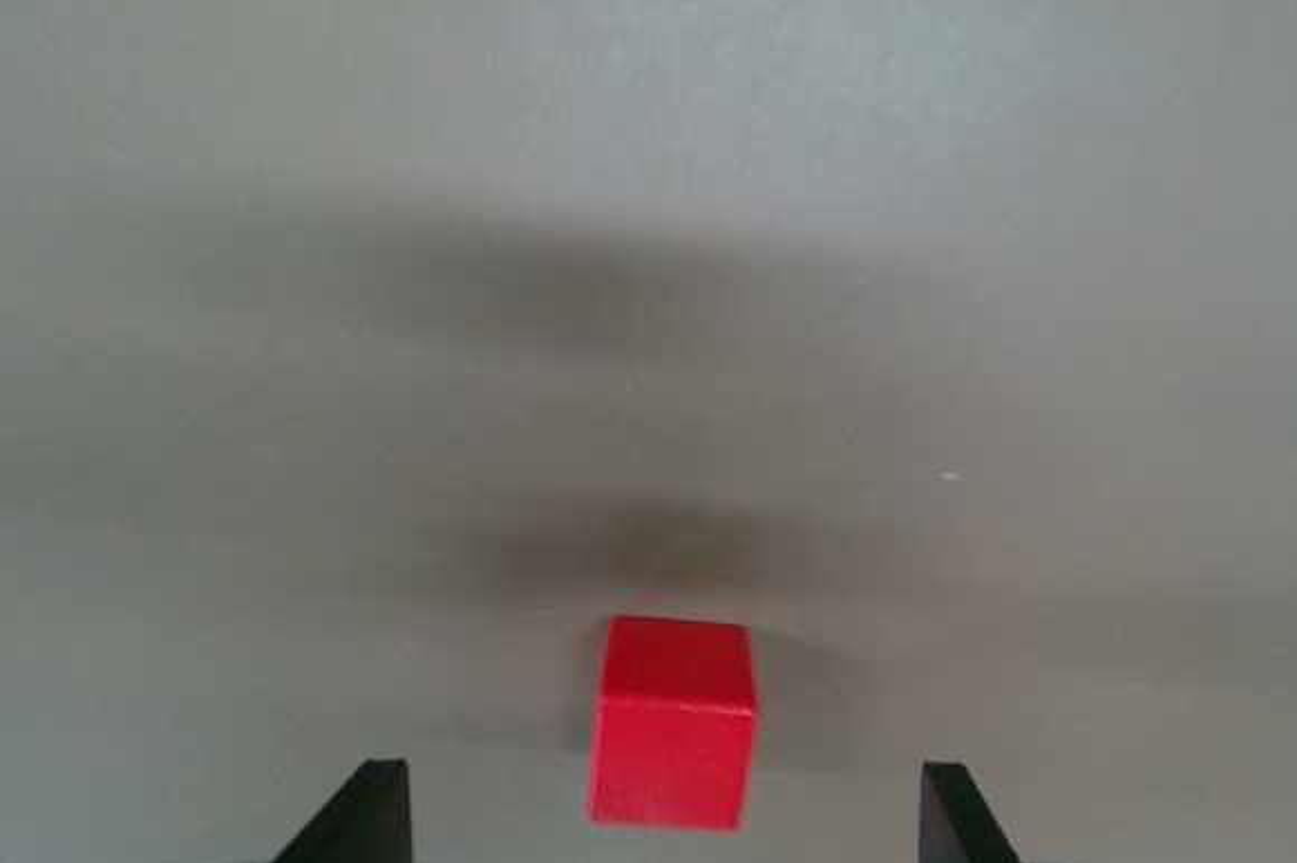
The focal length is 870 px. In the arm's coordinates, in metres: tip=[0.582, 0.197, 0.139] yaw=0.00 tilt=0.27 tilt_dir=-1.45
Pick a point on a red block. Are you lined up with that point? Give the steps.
Red block: pixel (674, 725)
Spot straight below the gripper: (677, 497)
Error right in the image ~ -0.002 m
Error up in the image ~ -0.054 m
Image right, in the arm's axes = (cos(yaw), sin(yaw)) = (cos(0.00), sin(0.00)) = (1.000, 0.000)
Image up, in the arm's axes = (-sin(yaw), cos(yaw)) = (0.000, 1.000)
Move = error right * image right + error up * image up = -0.002 * (1.000, 0.000) + (-0.054) * (0.000, 1.000) = (-0.002, -0.054) m
Goal = tip + move = (0.582, 0.197) + (-0.002, -0.054) = (0.580, 0.143) m
Length of the move = sqrt((-0.002)**2 + (-0.054)**2) = 0.054 m
Lined up (within 0.02 m)? 0.054 >= 0.02, so no
